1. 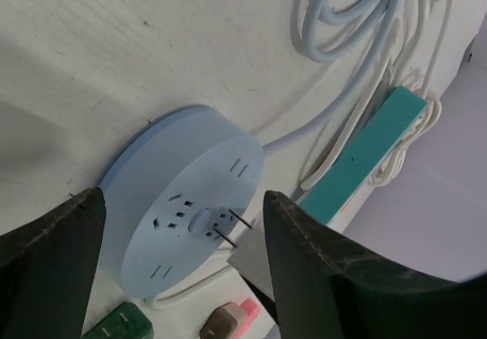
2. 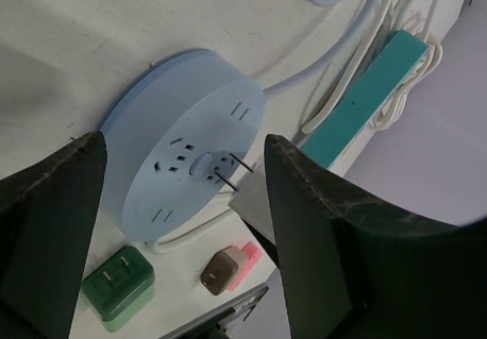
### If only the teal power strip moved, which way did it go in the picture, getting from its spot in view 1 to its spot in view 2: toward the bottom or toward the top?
Toward the top

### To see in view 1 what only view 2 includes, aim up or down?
Down

